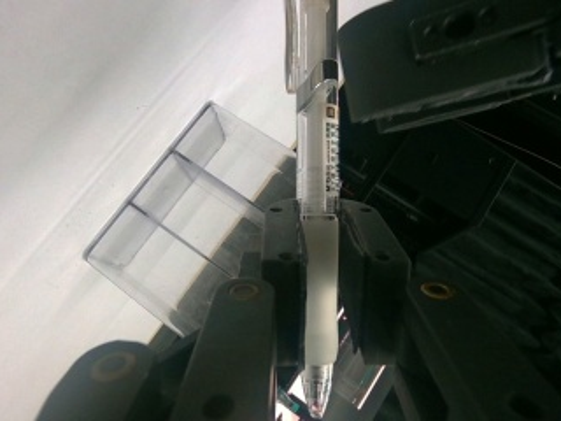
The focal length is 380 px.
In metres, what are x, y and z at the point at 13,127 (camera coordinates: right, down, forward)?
(-0.097, -0.030, 0.138)

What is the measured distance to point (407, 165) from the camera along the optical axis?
1523mm

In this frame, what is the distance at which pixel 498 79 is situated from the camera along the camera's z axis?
2.96 inches

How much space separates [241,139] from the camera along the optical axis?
0.789 feet

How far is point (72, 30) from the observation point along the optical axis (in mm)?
137

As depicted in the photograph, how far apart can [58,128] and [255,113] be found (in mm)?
188

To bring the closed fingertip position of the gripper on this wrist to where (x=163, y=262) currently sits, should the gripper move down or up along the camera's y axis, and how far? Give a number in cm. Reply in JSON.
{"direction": "down", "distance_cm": 2.3}

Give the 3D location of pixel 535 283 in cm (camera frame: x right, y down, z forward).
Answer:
(126.4, 36.0, 186.5)

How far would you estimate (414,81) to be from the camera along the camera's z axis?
0.271ft

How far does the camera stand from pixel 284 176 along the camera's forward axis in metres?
0.230

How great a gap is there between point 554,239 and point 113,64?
7.431ft

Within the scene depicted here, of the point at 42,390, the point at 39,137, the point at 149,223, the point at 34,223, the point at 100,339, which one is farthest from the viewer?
the point at 100,339

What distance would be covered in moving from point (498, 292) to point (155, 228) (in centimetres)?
204.8

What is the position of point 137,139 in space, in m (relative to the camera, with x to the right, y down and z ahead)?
(-0.077, -0.039, 0.207)

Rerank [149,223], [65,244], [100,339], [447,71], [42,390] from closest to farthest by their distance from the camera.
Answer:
[447,71]
[65,244]
[149,223]
[42,390]
[100,339]

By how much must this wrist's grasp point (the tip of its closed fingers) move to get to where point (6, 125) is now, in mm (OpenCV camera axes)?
(-108, -37, 24)

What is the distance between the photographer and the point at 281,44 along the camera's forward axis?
0.963 feet

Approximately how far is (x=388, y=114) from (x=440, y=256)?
200.6cm

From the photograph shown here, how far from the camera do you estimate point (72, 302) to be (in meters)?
0.244

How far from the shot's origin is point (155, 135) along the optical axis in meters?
0.219

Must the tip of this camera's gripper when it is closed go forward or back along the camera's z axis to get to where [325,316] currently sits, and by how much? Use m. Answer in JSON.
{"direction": "back", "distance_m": 0.023}

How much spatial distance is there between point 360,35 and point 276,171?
5.79 inches

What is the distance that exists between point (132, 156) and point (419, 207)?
169.0cm

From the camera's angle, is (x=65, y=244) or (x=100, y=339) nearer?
(x=65, y=244)

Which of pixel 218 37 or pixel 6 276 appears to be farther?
pixel 218 37

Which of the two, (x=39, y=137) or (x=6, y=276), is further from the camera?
(x=6, y=276)

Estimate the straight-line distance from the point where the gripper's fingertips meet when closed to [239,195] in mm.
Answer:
122
